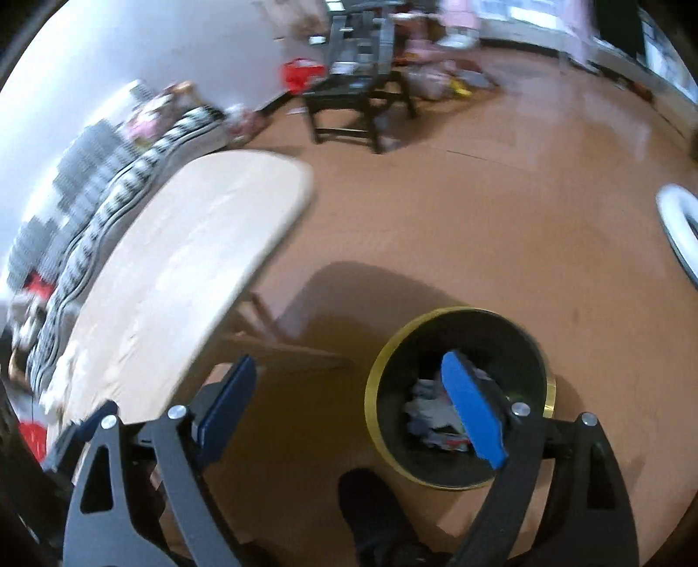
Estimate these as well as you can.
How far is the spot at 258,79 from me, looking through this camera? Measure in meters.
1.519 m
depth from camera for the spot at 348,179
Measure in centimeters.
98.3 cm
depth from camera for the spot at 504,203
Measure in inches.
28.3 in
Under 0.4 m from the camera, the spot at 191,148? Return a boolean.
false
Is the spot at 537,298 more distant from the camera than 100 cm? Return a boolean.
false
